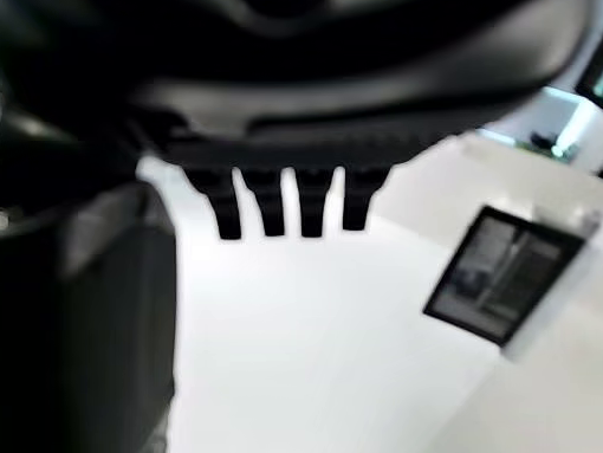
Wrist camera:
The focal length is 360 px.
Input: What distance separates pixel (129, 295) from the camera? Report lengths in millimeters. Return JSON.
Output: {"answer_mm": 64}
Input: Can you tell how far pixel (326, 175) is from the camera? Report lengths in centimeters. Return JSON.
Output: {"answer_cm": 11.4}
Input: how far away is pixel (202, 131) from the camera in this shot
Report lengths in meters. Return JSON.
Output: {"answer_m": 0.063}
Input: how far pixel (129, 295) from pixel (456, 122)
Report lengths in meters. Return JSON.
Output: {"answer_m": 0.065}
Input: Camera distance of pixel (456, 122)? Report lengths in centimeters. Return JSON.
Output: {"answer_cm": 6.2}
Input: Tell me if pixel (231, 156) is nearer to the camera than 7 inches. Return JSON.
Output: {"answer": true}
